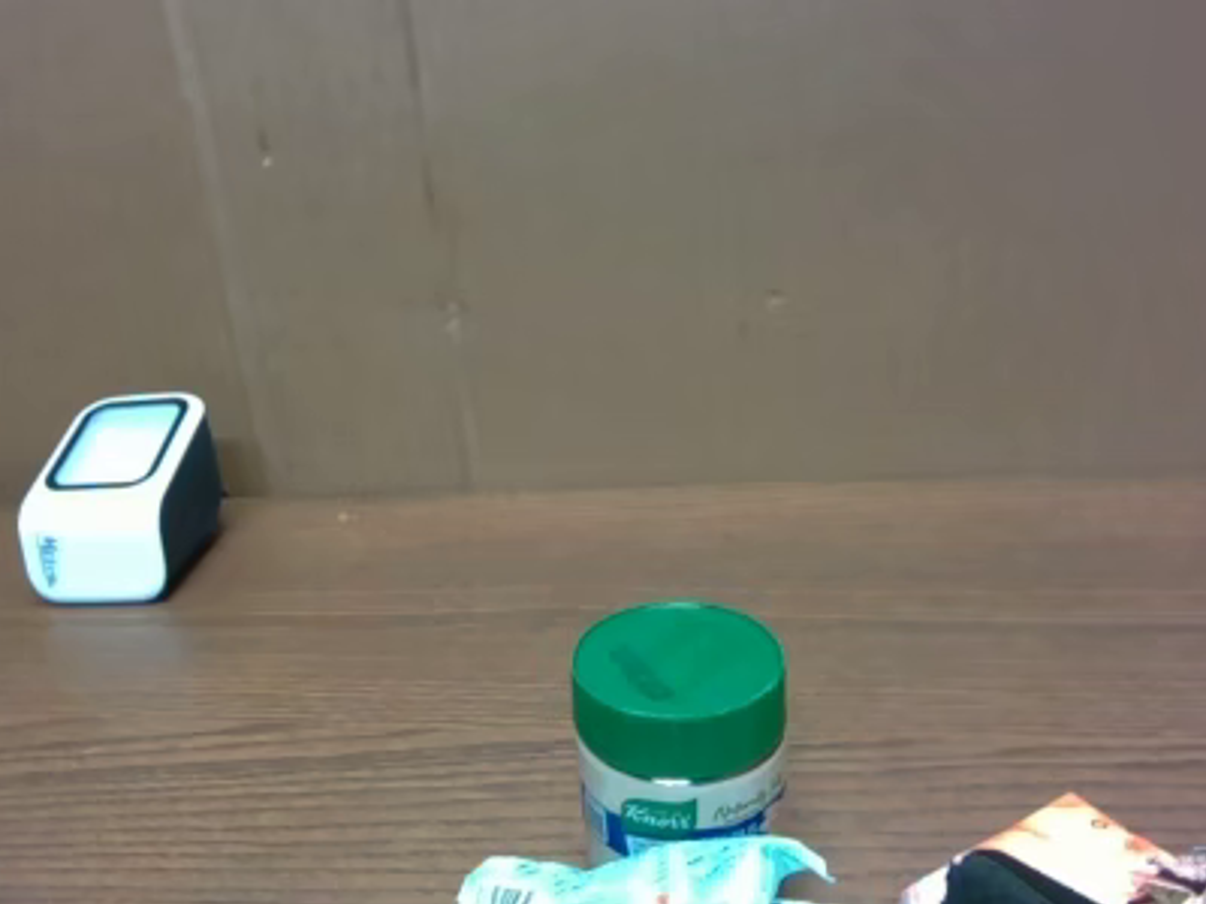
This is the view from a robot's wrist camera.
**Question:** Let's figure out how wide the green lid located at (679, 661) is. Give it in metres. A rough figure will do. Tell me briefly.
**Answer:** The true width of the green lid located at (679, 661) is 0.06 metres.

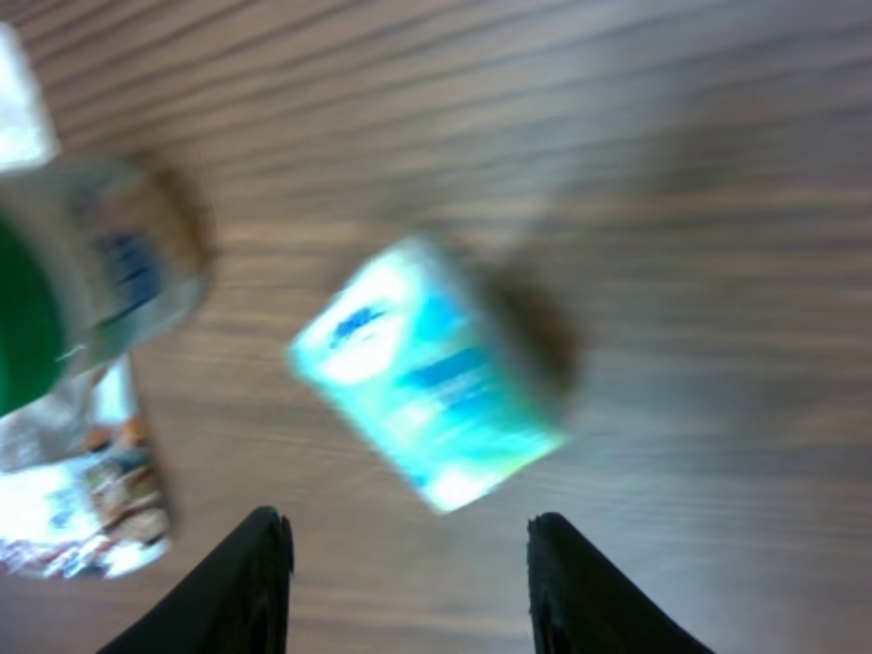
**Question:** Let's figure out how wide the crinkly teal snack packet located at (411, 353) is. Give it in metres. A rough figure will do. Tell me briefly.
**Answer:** The true width of the crinkly teal snack packet located at (411, 353) is 0.07 metres.

